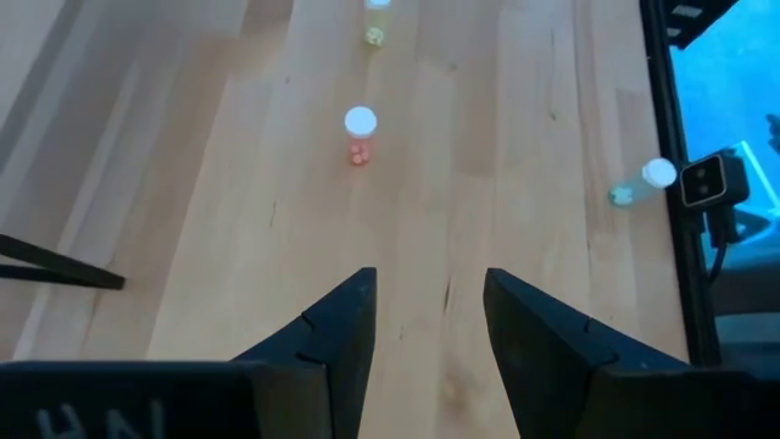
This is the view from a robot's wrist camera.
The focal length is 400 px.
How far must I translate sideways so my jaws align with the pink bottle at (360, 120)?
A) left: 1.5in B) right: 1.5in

A) left: 1.5in

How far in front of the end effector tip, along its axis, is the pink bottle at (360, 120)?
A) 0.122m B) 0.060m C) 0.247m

C) 0.247m

